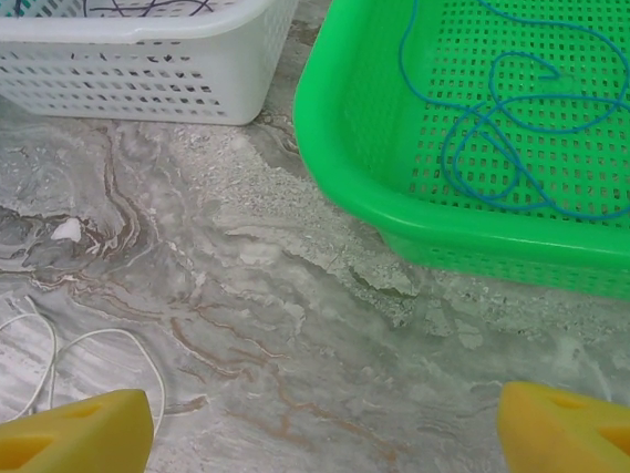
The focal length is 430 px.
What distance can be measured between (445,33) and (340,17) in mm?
164

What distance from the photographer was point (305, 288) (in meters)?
0.242

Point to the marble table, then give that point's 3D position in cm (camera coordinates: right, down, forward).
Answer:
(297,310), at (-1.0, 4.1, 23.6)

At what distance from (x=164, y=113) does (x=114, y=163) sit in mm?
52

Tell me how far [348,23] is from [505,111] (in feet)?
0.434

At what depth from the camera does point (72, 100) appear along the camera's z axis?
0.306 metres

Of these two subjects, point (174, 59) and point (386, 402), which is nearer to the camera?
point (386, 402)

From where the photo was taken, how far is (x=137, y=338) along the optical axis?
239 mm

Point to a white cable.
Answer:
(111, 331)

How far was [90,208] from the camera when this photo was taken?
292 millimetres

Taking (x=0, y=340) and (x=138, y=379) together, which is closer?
(x=138, y=379)

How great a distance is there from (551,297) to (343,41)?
0.541 feet

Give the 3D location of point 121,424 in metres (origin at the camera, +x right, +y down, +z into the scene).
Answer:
(-0.037, 0.036, 0.082)

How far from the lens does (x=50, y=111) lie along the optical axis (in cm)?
33.0

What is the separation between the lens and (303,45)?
354 millimetres

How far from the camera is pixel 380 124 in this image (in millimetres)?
251

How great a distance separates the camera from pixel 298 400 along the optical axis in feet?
0.694

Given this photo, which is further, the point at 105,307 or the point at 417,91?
the point at 417,91

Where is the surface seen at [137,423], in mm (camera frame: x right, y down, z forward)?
(-37, 39, 89)
